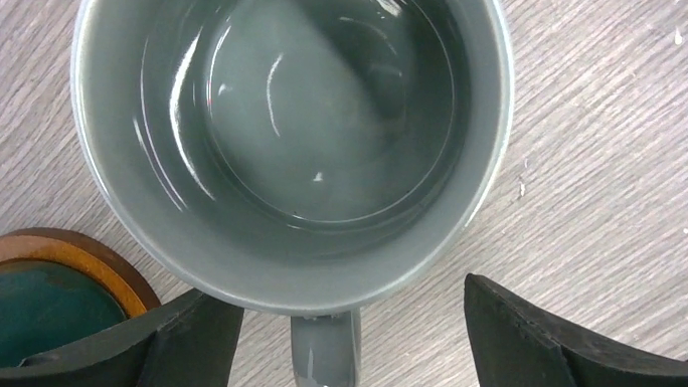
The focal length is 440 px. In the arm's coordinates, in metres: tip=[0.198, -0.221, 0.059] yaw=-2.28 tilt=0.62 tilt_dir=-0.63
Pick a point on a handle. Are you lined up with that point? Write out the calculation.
Handle: at (326, 335)
Going straight down, the gripper lands at: (352, 282)
Offset right in the picture: about -0.003 m
Offset up in the picture: about 0.001 m
Picture right, in the arm's axes = (cos(yaw), sin(yaw)) = (cos(-2.28), sin(-2.28)) = (-0.651, -0.759)
Picture up, in the arm's axes = (-sin(yaw), cos(yaw)) = (0.759, -0.651)
Move = offset right * picture right + offset up * picture up = -0.003 * (-0.651, -0.759) + 0.001 * (0.759, -0.651) = (0.003, 0.002) m
New position = tip + move = (0.198, -0.221) + (0.003, 0.002) = (0.201, -0.219) m
Distance to move = sqrt(0.003^2 + 0.002^2) = 0.004 m
Lined up (within 0.02 m)? 0.004 < 0.02, so yes
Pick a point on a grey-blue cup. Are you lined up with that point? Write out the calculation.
Grey-blue cup: at (293, 109)
Going straight down, the gripper lands at: (352, 282)
Offset right in the picture: about -0.026 m
Offset up in the picture: about 0.058 m
Picture right, in the arm's axes = (cos(yaw), sin(yaw)) = (cos(-2.28), sin(-2.28)) = (-0.651, -0.759)
Picture up, in the arm's axes = (-sin(yaw), cos(yaw)) = (0.759, -0.651)
Move = offset right * picture right + offset up * picture up = -0.026 * (-0.651, -0.759) + 0.058 * (0.759, -0.651) = (0.061, -0.018) m
New position = tip + move = (0.198, -0.221) + (0.061, -0.018) = (0.259, -0.239) m
Distance to move = sqrt(0.061^2 + (-0.018)^2) = 0.064 m
Lined up (within 0.02 m)? 0.064 >= 0.02, so no
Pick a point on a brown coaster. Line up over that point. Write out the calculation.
Brown coaster: at (59, 246)
Going straight down, the gripper lands at: (352, 282)
Offset right in the picture: about -0.137 m
Offset up in the picture: about -0.002 m
Picture right, in the arm's axes = (cos(yaw), sin(yaw)) = (cos(-2.28), sin(-2.28)) = (-0.651, -0.759)
Picture up, in the arm's axes = (-sin(yaw), cos(yaw)) = (0.759, -0.651)
Move = offset right * picture right + offset up * picture up = -0.137 * (-0.651, -0.759) + (-0.002) * (0.759, -0.651) = (0.088, 0.105) m
New position = tip + move = (0.198, -0.221) + (0.088, 0.105) = (0.286, -0.116) m
Distance to move = sqrt(0.088^2 + 0.105^2) = 0.137 m
Lined up already (within 0.02 m)? 0.137 >= 0.02, so no
